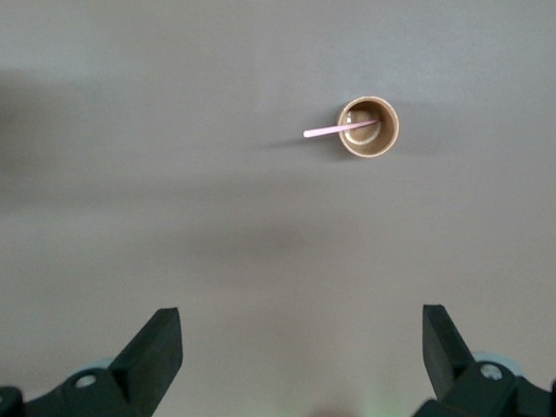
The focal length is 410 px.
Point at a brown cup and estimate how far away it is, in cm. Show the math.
Position in the image: (370, 141)
Opposite edges: (341, 140), (395, 113)
Span in pixels = √((395 - 341)² + (140 - 113)²) = 60 px
Actual span ≈ 9.6 cm
Depth = focal length · actual span / span in pixels = 410 · 9.6 / 60 = 65.6 cm
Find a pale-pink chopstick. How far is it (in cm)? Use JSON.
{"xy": [323, 131], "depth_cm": 64.8}
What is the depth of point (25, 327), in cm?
72.3
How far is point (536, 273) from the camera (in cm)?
69.5
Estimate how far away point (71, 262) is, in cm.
70.5
